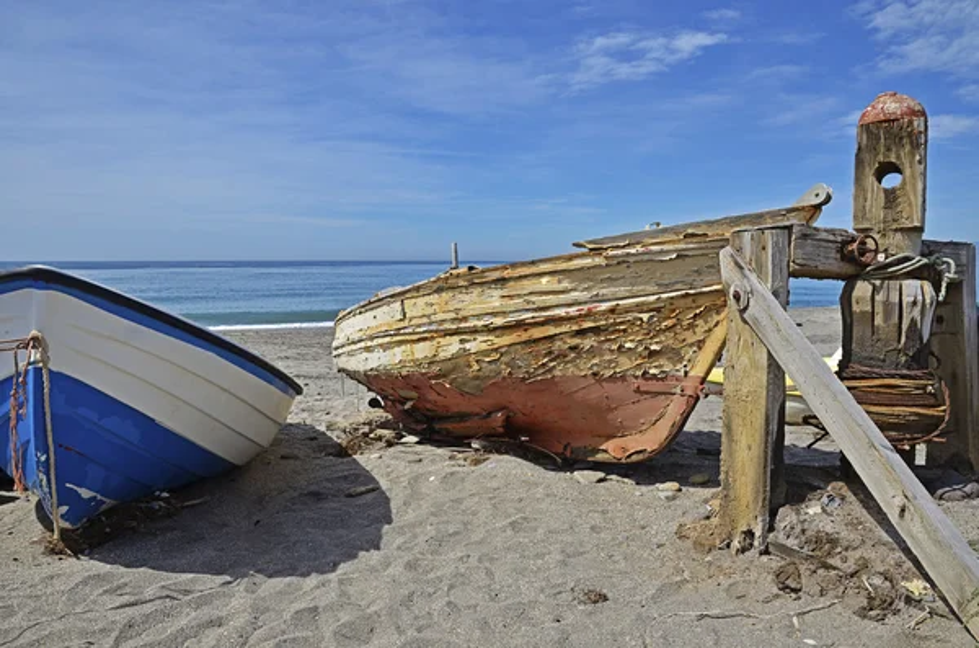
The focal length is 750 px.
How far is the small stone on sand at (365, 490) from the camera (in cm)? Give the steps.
Edge pixels: (344, 495), (380, 486)
Real span ≈ 24.4 cm
Span in the image = √((380 − 344)² + (495 − 486)²) = 37 px
Depth = focal length × real span / span in the image = 750 × 24.4 / 37 = 494.6 cm
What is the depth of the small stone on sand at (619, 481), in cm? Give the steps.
Edge pixels: (605, 477), (637, 484)
Real span ≈ 21.7 cm
Span in the image = √((637 − 605)² + (484 − 477)²) = 33 px
Depth = focal length × real span / span in the image = 750 × 21.7 / 33 = 493.2 cm
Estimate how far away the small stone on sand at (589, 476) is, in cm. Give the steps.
Edge pixels: (572, 474), (606, 477)
Real span ≈ 22.7 cm
Span in the image = √((606 − 572)² + (477 − 474)²) = 34 px
Depth = focal length × real span / span in the image = 750 × 22.7 / 34 = 500.7 cm
